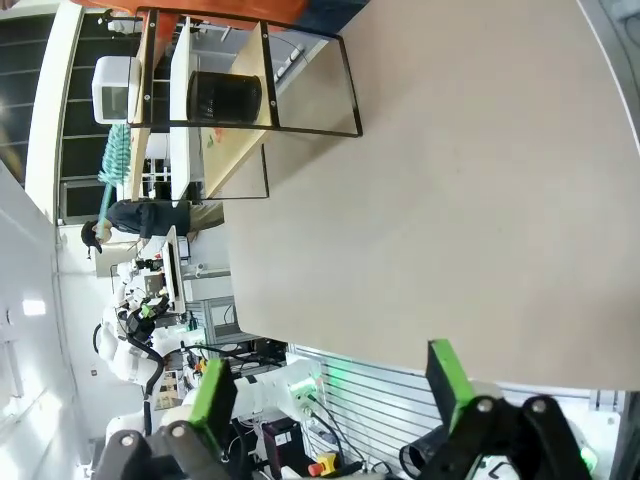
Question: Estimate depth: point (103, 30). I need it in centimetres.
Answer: Approx. 460.5 cm

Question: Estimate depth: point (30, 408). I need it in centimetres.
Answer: Approx. 260.3 cm

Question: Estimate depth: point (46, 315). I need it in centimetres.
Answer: Approx. 380.9 cm

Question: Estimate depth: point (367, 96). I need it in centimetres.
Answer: Approx. 55.0 cm

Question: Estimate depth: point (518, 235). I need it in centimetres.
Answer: Approx. 35.7 cm

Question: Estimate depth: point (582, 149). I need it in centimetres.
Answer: Approx. 27.9 cm

